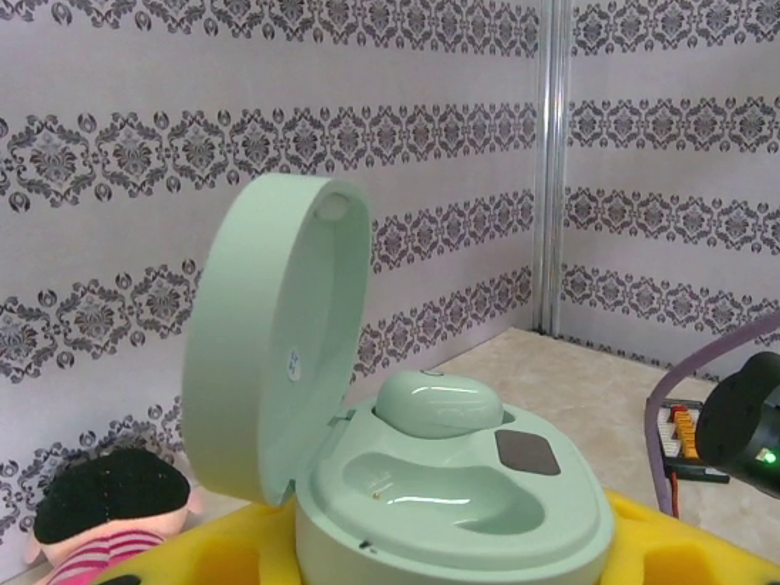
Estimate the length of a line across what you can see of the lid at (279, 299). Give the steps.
Real size ≈ 4.2 cm
Edge pixels: (241, 497), (304, 177)
Size in pixels = √((304 - 241)² + (497 - 177)²) = 326 px
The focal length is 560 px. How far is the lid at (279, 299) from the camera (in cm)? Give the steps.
Distance from the camera = focal length · real size / size in pixels = 560 · 4.2 / 326 = 7.2 cm
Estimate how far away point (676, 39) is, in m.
0.76
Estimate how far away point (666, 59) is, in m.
0.78
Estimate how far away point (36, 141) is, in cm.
43.0
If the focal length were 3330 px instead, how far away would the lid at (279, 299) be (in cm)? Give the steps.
Distance from the camera = focal length · real size / size in pixels = 3330 · 4.2 / 326 = 42.9 cm
